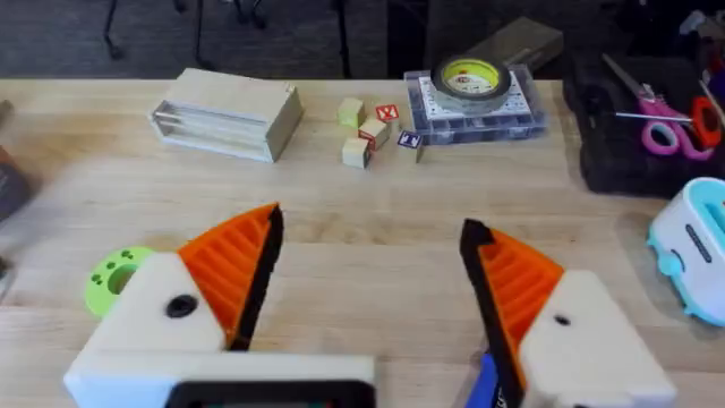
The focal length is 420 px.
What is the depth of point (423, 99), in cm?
60.8
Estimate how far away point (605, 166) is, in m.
0.498
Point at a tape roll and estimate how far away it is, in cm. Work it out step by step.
Pixel: (471, 79)
Edge pixels: (432, 78), (507, 90)
Apparent size = sqrt((507 - 432)**2 + (90 - 78)**2) = 76 px
Actual size ~ 10.5 cm
Distance from the camera = focal length * actual size / apparent size = 420 * 10.5 / 76 = 58.0 cm
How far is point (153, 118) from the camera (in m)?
0.585
